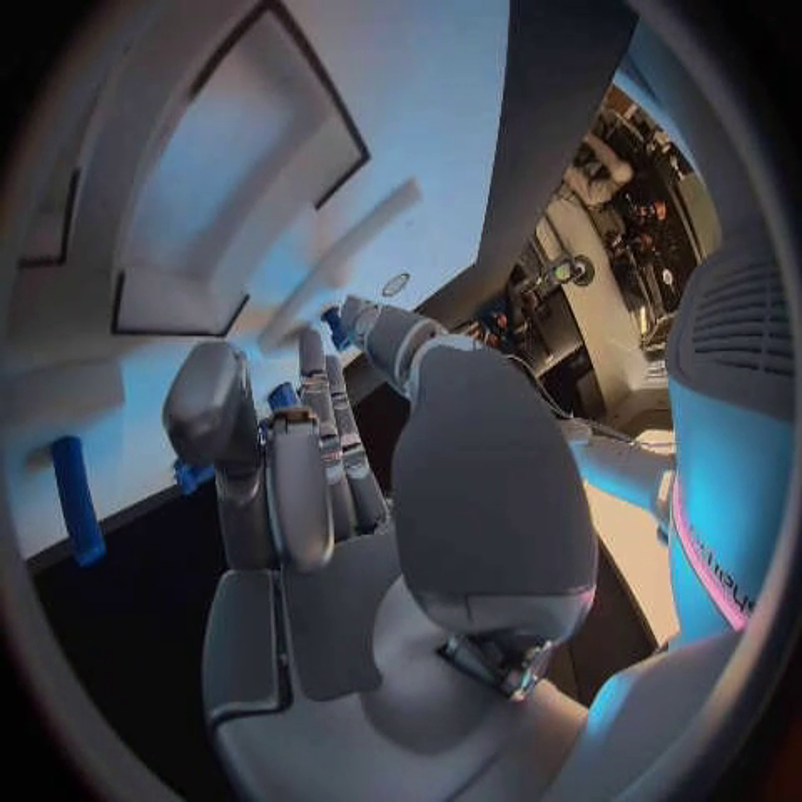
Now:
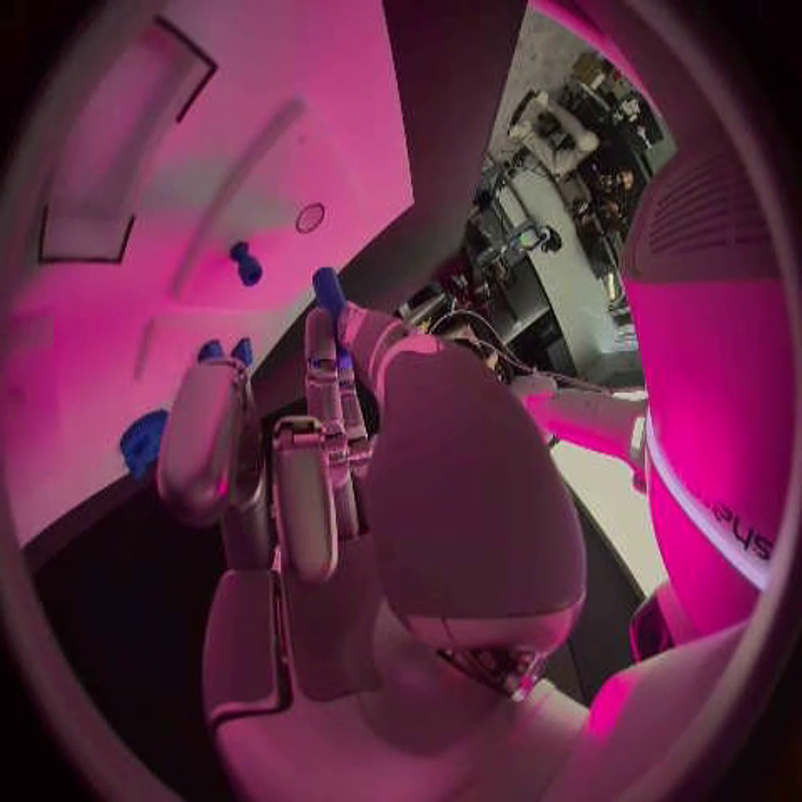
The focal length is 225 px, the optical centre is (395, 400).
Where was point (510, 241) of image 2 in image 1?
[545, 274]
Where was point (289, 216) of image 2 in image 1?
[378, 285]
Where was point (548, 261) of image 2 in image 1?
[582, 294]
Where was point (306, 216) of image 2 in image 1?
[393, 284]
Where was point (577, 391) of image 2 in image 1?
[611, 441]
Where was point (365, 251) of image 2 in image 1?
[427, 303]
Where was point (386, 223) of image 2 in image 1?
[450, 279]
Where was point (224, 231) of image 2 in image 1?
[320, 299]
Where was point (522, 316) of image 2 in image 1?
[554, 350]
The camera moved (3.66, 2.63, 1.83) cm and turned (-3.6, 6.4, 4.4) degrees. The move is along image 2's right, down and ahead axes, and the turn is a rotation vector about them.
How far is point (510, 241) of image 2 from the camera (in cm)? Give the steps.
In image 1: (545, 274)
Lens distortion: too large to triangulate
Depth ≈ 110.3 cm
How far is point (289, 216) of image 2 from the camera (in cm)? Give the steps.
In image 1: (378, 285)
Lens distortion: too large to triangulate
Depth ≈ 11.7 cm
